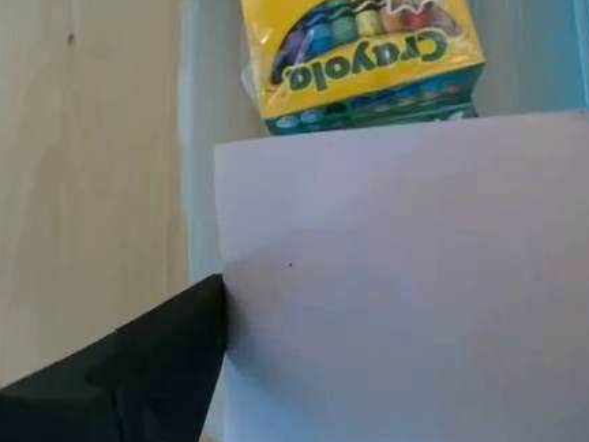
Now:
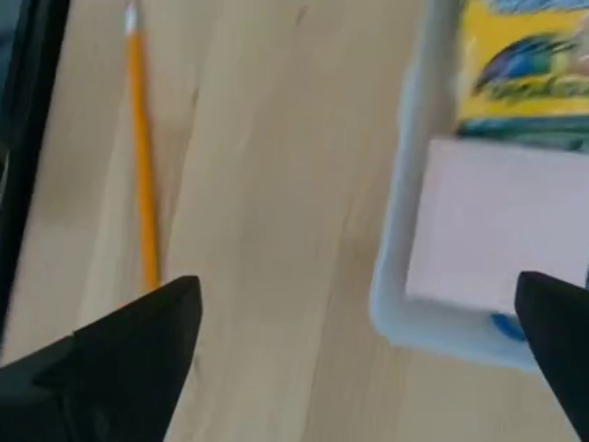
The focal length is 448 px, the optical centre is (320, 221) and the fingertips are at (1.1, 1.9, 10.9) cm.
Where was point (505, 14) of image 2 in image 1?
out of view
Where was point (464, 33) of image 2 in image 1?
[245, 14]
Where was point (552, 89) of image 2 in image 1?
[366, 58]
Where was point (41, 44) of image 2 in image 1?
out of view
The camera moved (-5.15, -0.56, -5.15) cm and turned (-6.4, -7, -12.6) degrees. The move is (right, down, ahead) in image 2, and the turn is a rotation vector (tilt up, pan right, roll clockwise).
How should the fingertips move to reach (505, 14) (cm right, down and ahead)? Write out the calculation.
In image 1: out of view, so can't triangulate
Depth ≈ 18.5 cm
Right of the camera ≈ 7.7 cm
Down from the camera ≈ -8.7 cm
From the fingertips = (right, down, depth) - fingertips = (7.7, -8.7, 18.5) - (1.1, 1.9, 10.9) = (6.6, -10.6, 7.6) cm
Between the fingers? no
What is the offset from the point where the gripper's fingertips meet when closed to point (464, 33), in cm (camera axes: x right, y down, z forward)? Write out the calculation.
In image 1: (245, 14)
Lens distortion: small
With the camera's turn undone = (245, 14) rotated by (6.4, 7, 12.6) degrees = (352, -54)
Shift in x = 352 - 464 = -112 px
Pixels from centre = 352 - 320 = 32 px
Depth = (focal length · move right - pixels from centre · move ahead) / shift = (448 · (-5.15) - 32 · (-5.15)) / (-112) = (-2307.2 - (-164.8)) / (-112) = -2142.4 / (-112) = 19.1 cm
Right of the camera = (x - centre x) · depth / focal length = (464 - 320) · 19.1 / 448 = 6.1 cm
Down from the camera = (y - centre y) · depth / focal length = (33 - 221) · 19.1 / 448 = -8.0 cm
From the fingertips = (right, down, depth) - fingertips = (6.1, -8.0, 19.1) - (1.1, 1.9, 10.9) = (5.0, -9.9, 8.2) cm
Between the fingers? no
